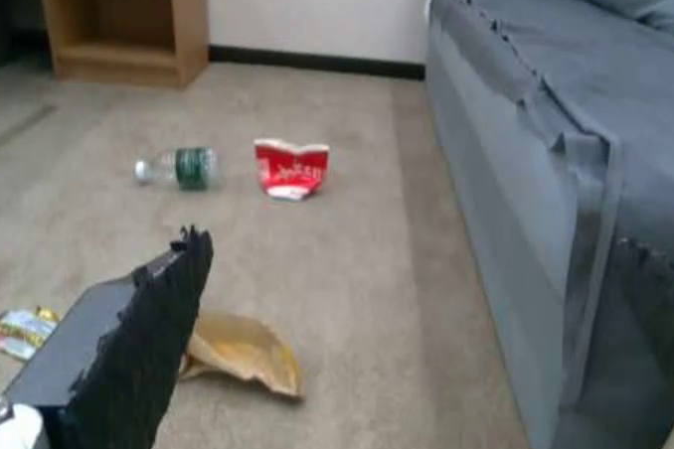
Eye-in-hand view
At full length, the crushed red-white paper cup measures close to 15 cm.
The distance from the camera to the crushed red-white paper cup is 106 cm.
